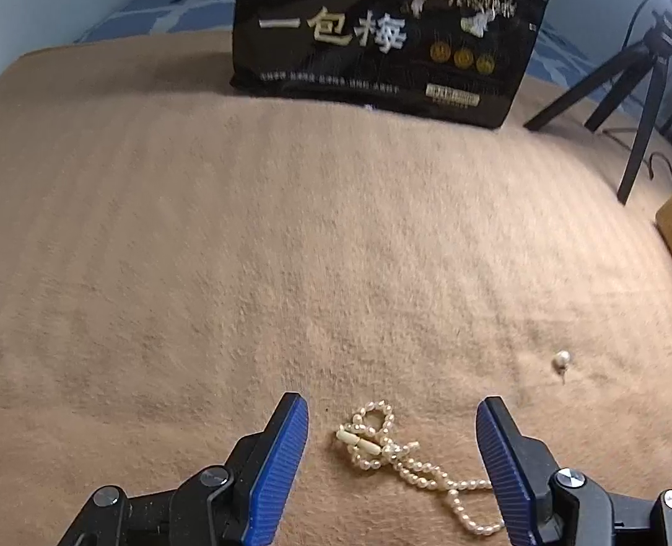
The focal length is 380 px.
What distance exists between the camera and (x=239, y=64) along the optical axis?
0.26 metres

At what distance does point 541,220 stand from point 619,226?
103 millimetres

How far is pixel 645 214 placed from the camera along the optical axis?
29.4 centimetres

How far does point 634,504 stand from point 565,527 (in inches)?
0.83

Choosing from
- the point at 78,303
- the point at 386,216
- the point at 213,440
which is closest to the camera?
the point at 213,440

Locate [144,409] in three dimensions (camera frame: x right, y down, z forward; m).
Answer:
(-0.083, 0.055, 0.140)

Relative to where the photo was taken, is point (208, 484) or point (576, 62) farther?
point (576, 62)

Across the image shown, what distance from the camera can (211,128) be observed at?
243 mm

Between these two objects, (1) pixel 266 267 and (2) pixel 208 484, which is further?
(1) pixel 266 267

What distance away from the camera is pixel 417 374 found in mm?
167

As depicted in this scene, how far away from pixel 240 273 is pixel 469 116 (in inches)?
9.22

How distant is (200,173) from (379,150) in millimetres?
120

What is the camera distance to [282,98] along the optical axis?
0.28 meters

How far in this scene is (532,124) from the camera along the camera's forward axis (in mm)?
326

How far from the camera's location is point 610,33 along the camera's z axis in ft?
3.89

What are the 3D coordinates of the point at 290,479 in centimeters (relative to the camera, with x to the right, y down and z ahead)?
(-1.4, 5.6, 9.4)

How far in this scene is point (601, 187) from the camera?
296mm
